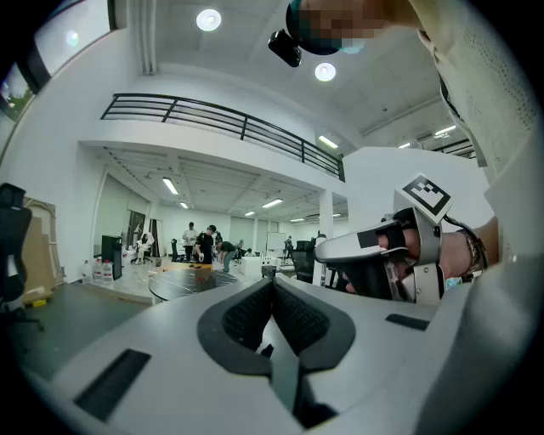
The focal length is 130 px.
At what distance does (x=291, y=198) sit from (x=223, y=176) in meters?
2.528

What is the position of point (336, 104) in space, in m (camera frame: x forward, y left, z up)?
(3.727, -2.465, 4.377)

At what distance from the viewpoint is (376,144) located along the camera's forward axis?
4.522 meters

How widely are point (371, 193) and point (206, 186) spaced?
495.7cm

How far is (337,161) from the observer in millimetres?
3922

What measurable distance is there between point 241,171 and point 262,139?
874 mm

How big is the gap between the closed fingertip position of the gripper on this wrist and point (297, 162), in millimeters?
3020

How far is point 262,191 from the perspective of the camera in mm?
4134

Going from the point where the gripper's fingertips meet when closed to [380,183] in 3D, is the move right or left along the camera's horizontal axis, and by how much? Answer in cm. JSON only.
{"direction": "right", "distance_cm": 287.7}

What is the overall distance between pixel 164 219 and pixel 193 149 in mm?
5588

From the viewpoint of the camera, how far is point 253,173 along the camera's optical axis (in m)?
3.038

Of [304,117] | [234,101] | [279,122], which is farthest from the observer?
[304,117]

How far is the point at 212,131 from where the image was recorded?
6.920ft

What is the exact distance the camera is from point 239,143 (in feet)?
7.060

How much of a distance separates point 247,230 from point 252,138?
14.871 ft

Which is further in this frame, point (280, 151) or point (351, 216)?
point (351, 216)

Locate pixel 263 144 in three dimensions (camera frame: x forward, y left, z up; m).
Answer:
(2.695, 0.201, 1.655)

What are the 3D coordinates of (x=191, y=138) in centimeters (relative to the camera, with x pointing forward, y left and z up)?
(174.6, 136.1, 131.9)

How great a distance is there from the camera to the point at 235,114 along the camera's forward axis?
92.36 inches

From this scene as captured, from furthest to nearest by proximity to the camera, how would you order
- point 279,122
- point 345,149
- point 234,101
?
point 345,149, point 279,122, point 234,101

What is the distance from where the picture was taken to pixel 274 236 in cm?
621.9

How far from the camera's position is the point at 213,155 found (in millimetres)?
1924

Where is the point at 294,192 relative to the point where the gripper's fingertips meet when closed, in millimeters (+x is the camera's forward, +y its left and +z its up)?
(4059, -714, 876)

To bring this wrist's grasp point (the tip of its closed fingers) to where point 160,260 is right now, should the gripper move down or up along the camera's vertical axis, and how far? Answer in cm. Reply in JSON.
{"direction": "down", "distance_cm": 162.8}

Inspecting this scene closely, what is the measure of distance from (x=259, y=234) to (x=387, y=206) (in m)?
5.232

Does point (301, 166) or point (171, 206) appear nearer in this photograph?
point (301, 166)
